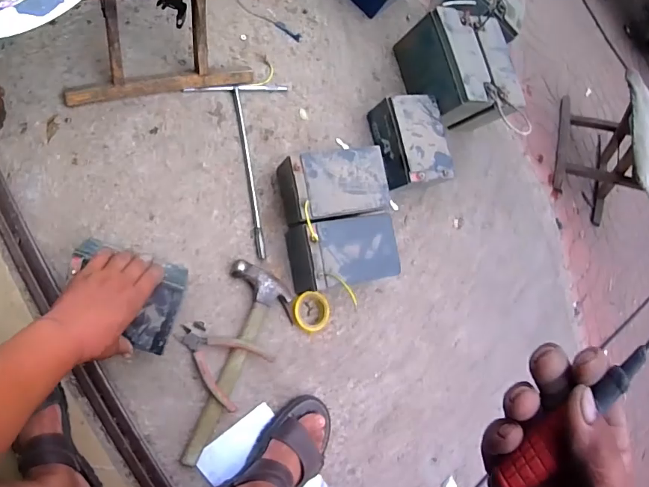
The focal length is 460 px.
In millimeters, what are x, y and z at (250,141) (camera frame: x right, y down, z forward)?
(-116, -168, 747)

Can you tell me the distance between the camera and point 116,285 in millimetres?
467

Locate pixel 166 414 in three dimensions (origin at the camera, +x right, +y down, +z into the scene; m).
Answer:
(-0.231, 0.261, 0.635)

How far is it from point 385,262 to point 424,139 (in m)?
0.23

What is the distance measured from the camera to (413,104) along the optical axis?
76.7cm

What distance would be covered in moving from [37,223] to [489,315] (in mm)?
852

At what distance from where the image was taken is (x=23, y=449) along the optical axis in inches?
18.62

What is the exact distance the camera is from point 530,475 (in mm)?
196

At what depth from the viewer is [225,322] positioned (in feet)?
2.30

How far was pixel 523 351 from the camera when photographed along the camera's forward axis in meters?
0.95

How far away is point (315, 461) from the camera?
0.68 meters

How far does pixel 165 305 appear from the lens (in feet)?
1.75

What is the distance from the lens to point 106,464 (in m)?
0.58

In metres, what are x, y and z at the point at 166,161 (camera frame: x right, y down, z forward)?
(-0.240, -0.131, 0.679)

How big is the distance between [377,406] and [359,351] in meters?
0.12
